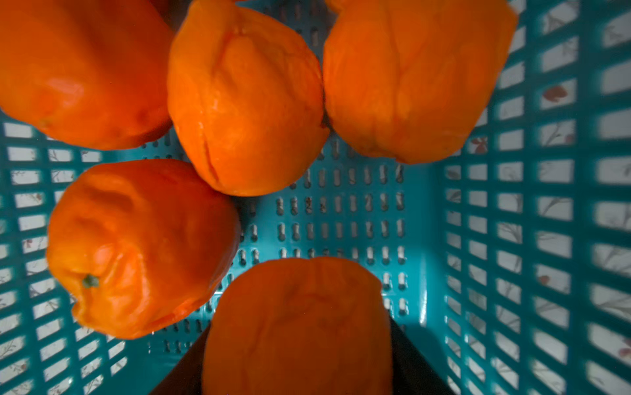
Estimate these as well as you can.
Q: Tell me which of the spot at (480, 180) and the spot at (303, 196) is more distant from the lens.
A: The spot at (303, 196) is farther.
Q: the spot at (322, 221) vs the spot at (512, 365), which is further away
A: I think the spot at (322, 221).
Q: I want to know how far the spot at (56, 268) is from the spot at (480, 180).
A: roughly 175mm
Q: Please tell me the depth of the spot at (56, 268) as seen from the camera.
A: I'd say 85mm.
